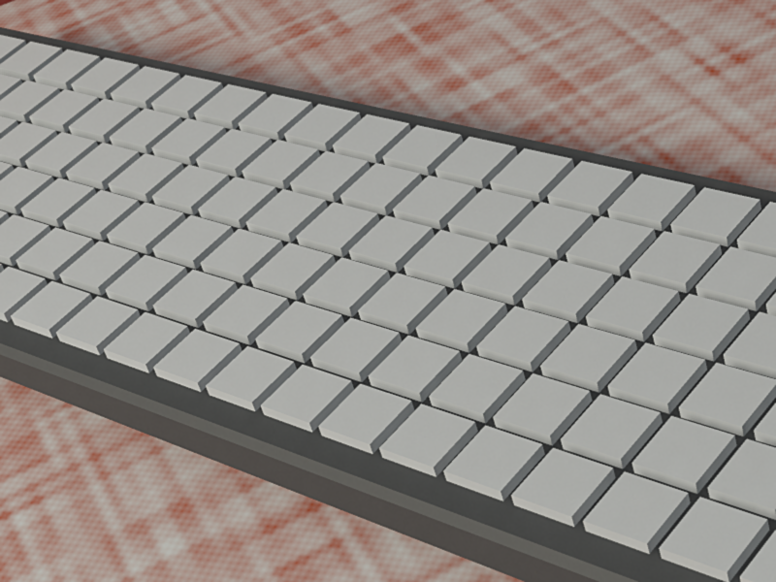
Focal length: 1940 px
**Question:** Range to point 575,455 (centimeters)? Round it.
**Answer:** It's about 43 cm away.

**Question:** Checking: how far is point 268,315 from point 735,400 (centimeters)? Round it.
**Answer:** That's roughly 13 cm.

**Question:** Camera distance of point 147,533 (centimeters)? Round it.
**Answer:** Around 47 cm.

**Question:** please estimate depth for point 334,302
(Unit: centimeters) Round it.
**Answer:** About 49 cm.

